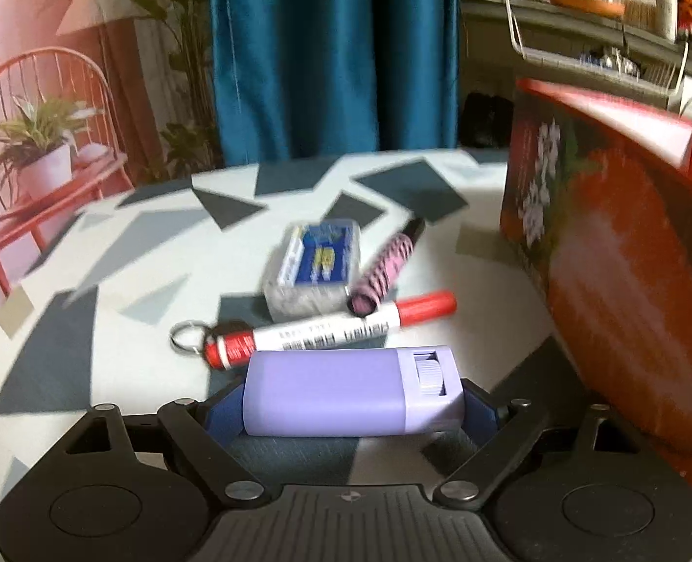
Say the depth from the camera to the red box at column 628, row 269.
It's 0.126 m away.
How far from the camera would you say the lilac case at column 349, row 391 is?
Somewhere near 0.125 m.
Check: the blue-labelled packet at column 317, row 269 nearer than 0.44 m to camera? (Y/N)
Y.
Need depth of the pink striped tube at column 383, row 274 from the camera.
0.209 m from the camera.
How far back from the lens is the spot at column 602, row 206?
0.142 m from the camera.
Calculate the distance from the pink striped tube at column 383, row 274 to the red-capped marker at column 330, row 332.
Looks like 0.048 m.
